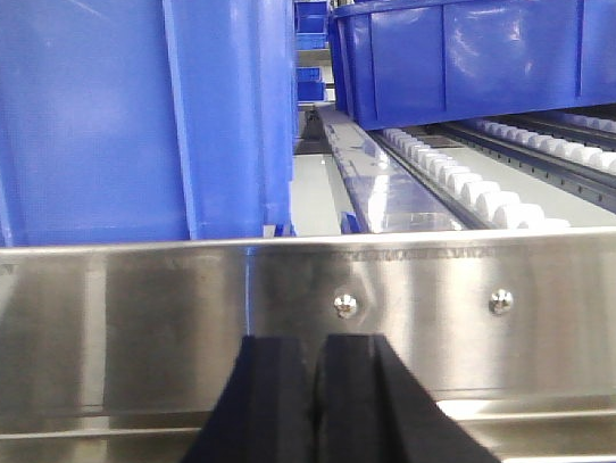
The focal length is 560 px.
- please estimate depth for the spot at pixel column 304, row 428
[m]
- 0.082 meters
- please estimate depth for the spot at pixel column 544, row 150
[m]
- 0.585 meters
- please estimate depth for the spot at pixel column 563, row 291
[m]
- 0.214 meters
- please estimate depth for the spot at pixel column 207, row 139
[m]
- 0.221 meters
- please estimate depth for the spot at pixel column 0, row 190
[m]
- 0.217 meters
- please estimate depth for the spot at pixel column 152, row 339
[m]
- 0.214 meters
